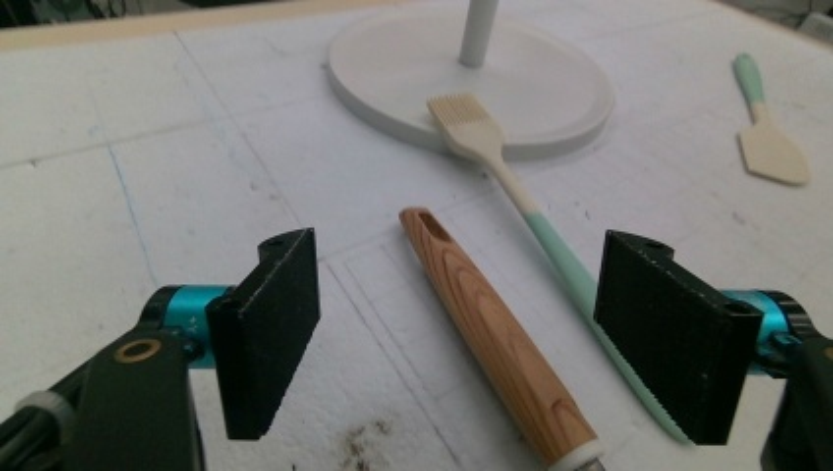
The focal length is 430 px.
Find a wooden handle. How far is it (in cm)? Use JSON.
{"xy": [533, 393], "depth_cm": 13.5}
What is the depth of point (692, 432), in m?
0.074
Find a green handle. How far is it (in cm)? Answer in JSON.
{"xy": [747, 73], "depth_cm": 37.1}
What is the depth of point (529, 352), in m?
0.146
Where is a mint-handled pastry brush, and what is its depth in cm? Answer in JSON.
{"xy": [472, 132], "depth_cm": 23.6}
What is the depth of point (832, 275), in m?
0.216
